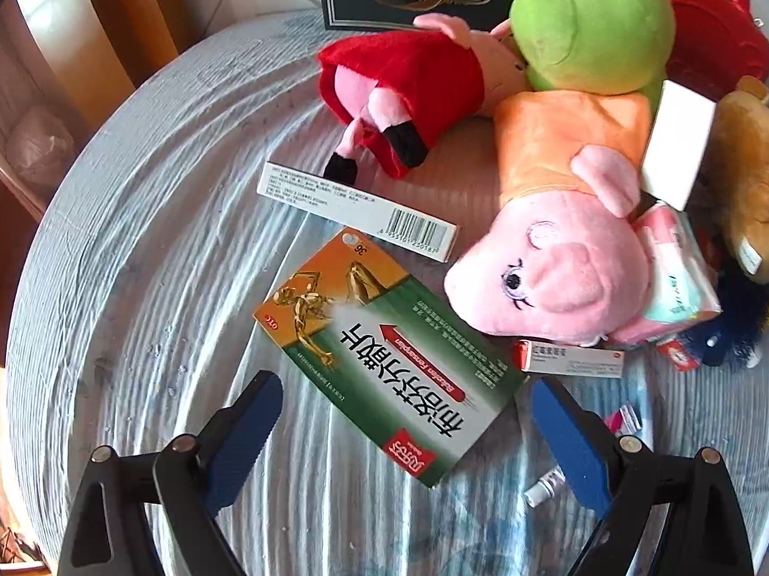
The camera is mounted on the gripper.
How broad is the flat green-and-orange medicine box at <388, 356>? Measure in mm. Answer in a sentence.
The flat green-and-orange medicine box at <388, 356> is roughly 83 mm across.
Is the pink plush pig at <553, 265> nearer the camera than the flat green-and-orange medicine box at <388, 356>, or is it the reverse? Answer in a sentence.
Comparing the pink plush pig at <553, 265> with the flat green-and-orange medicine box at <388, 356>, the nearer to the camera is the pink plush pig.
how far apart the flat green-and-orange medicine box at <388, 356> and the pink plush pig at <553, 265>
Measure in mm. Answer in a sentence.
The vector from the flat green-and-orange medicine box at <388, 356> to the pink plush pig at <553, 265> has a length of 97 mm.
